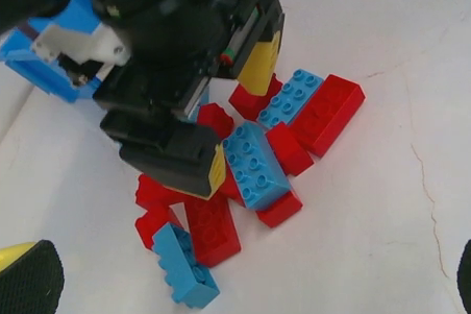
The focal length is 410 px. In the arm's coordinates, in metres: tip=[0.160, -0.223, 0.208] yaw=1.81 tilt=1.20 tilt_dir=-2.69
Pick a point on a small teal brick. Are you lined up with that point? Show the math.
Small teal brick: at (262, 180)
Spot straight below the gripper: below the picture
Gap right in the picture ≈ -0.079 m
Gap up in the picture ≈ 0.120 m
Picture right, in the arm's axes = (cos(yaw), sin(yaw)) = (cos(1.81), sin(1.81)) = (-0.237, 0.972)
Picture up, in the arm's axes = (-sin(yaw), cos(yaw)) = (-0.972, -0.237)
Move = gap right · picture right + gap up · picture up = -0.079 · (-0.237, 0.972) + 0.120 · (-0.972, -0.237) = (-0.098, -0.105) m
Target = tip + move = (0.160, -0.223) + (-0.098, -0.105) = (0.062, -0.328) m
Distance to move = √((-0.098)² + (-0.105)²) = 0.144 m
Lined up (within 0.02 m)? 0.144 ≥ 0.02, so no
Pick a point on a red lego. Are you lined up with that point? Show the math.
Red lego: at (326, 115)
Spot straight below the gripper: below the picture
Gap right in the picture ≈ -0.029 m
Gap up in the picture ≈ 0.176 m
Picture right, in the arm's axes = (cos(yaw), sin(yaw)) = (cos(1.81), sin(1.81)) = (-0.237, 0.972)
Picture up, in the arm's axes = (-sin(yaw), cos(yaw)) = (-0.972, -0.237)
Move = gap right · picture right + gap up · picture up = -0.029 · (-0.237, 0.972) + 0.176 · (-0.972, -0.237) = (-0.164, -0.070) m
Target = tip + move = (0.160, -0.223) + (-0.164, -0.070) = (-0.004, -0.293) m
Distance to move = √((-0.164)² + (-0.070)²) = 0.178 m
Lined up (within 0.02 m)? 0.178 ≥ 0.02, so no
